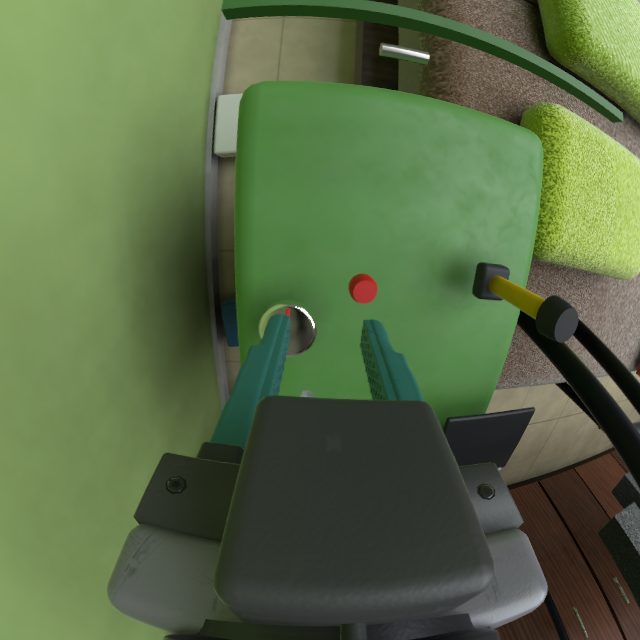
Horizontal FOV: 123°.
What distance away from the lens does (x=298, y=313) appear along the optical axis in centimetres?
28.2

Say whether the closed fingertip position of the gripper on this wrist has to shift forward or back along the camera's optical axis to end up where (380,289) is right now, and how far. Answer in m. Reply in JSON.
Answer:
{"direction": "forward", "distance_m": 0.165}

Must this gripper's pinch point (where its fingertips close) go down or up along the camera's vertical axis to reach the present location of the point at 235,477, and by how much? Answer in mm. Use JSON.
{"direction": "down", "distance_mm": 27}

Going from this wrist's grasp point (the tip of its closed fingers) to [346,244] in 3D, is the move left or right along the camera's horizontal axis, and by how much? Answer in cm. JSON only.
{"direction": "right", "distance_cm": 2.5}

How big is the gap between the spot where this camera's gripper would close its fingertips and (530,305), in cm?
18.8

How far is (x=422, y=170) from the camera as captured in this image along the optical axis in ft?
0.929

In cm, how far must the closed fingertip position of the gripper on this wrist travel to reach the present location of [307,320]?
11.8

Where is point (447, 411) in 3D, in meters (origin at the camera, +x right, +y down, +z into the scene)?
(0.193, 0.139, 0.411)

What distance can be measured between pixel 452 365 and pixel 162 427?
0.679 meters

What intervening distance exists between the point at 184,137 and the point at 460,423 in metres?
0.910

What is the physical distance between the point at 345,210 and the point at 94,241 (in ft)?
1.343

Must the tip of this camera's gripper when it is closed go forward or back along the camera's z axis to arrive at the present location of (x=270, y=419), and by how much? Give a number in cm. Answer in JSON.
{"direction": "back", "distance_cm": 12.5}

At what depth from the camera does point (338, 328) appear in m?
0.351

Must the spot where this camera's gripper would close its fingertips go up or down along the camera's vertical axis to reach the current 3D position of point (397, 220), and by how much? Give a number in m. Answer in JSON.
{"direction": "up", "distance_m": 0.114}

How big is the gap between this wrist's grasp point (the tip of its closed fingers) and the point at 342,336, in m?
0.188

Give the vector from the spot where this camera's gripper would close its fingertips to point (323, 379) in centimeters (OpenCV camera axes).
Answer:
(0.1, 7.0, 20.9)

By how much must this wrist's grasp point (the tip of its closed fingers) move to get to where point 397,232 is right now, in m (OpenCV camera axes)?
(0.081, -0.101, 0.141)

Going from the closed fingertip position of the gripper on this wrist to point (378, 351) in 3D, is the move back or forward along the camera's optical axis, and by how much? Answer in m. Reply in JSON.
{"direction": "back", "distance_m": 0.036}

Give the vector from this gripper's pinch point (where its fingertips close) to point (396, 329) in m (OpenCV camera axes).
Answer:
(0.089, 0.006, 0.186)

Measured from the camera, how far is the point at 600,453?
1.868 m
